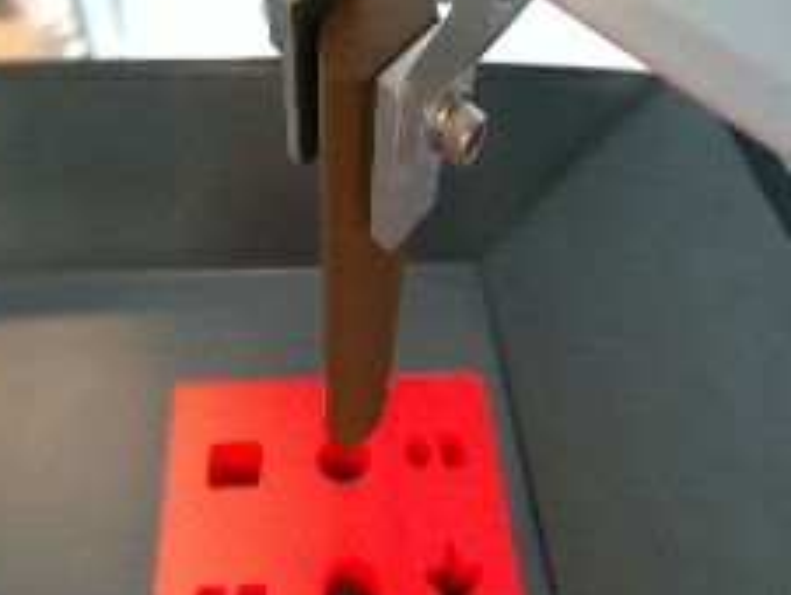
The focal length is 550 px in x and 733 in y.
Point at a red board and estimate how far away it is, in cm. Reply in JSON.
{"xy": [278, 544], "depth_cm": 34.3}
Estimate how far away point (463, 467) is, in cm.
37.4
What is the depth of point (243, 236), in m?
0.48
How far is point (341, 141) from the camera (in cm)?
12.8
